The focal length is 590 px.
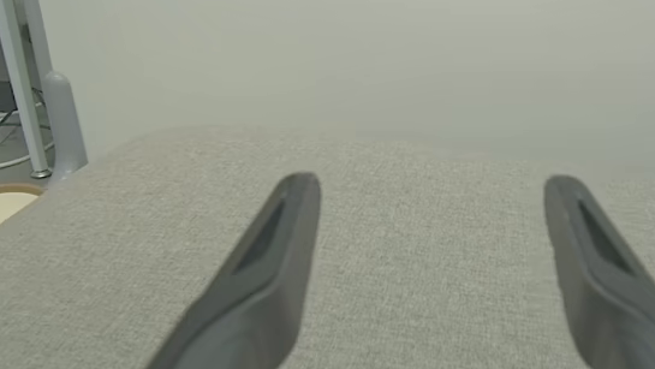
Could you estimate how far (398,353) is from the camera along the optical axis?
28.1cm

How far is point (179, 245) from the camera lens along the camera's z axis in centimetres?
37.0

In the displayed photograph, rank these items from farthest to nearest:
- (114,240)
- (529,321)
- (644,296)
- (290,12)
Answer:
(290,12) > (114,240) > (529,321) > (644,296)

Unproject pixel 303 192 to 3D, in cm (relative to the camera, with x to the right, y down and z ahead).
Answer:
(-0.3, 0.1, 9.9)

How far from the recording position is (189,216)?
15.73 inches

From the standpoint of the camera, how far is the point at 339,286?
0.325 meters

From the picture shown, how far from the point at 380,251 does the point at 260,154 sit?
0.553 feet

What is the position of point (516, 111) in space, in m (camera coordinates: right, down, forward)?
(0.248, -0.097, 0.744)

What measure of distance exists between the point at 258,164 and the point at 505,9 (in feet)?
1.304

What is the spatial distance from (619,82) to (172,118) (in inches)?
25.78

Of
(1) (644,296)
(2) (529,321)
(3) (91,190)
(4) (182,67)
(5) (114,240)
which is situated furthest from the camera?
(4) (182,67)

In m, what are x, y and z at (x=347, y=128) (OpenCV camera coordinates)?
(0.031, -0.082, 0.845)

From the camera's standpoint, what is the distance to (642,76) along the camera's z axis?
25.98 inches

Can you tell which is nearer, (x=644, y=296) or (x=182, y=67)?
(x=644, y=296)

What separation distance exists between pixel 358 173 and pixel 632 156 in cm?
45.7

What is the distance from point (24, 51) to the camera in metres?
1.069

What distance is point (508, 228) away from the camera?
1.200ft

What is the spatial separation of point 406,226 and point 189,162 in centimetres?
18.7

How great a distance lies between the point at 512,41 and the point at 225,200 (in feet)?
1.486

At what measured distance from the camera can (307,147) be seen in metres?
0.493

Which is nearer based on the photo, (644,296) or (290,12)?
(644,296)

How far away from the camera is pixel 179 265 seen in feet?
1.157
